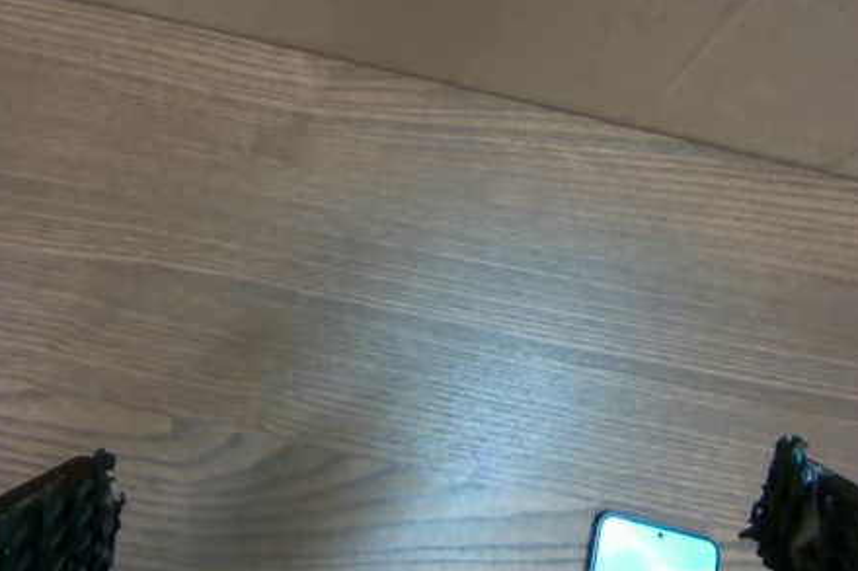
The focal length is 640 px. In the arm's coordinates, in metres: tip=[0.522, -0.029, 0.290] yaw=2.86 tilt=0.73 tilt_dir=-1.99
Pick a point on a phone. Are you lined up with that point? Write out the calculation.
Phone: at (654, 568)
Going straight down, the gripper lands at: (355, 453)
Error right in the picture ≈ 0.177 m
Error up in the picture ≈ -0.063 m
Picture right, in the arm's axes = (cos(yaw), sin(yaw)) = (cos(2.86), sin(2.86)) = (-0.961, 0.278)
Picture up, in the arm's axes = (-sin(yaw), cos(yaw)) = (-0.278, -0.961)
Move = error right * picture right + error up * picture up = 0.177 * (-0.961, 0.278) + (-0.063) * (-0.278, -0.961) = (-0.153, 0.110) m
New position = tip + move = (0.522, -0.029) + (-0.153, 0.110) = (0.369, 0.081) m
Length of the move = sqrt((-0.153)^2 + 0.110^2) = 0.188 m
Lined up (within 0.02 m)? 0.188 >= 0.02, so no
